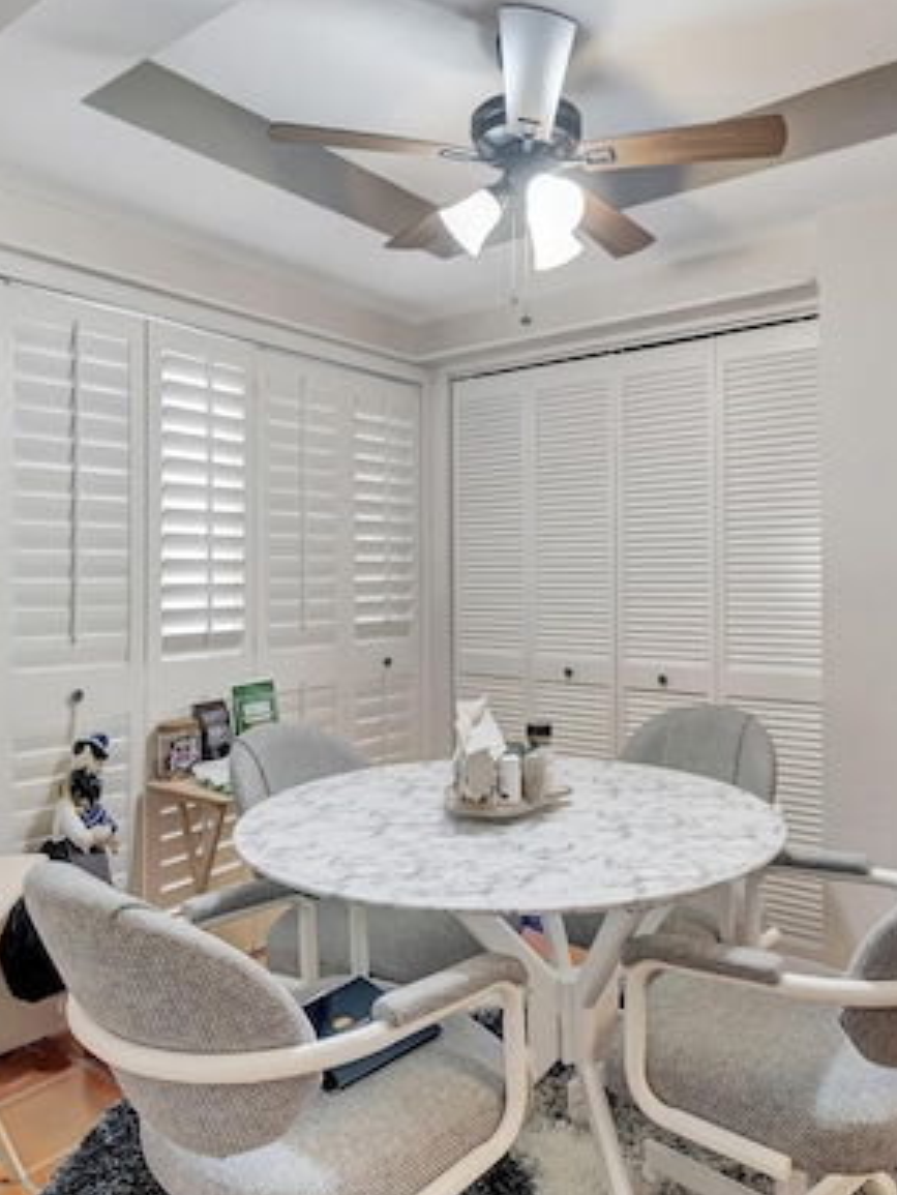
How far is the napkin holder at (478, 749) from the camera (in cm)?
192.3
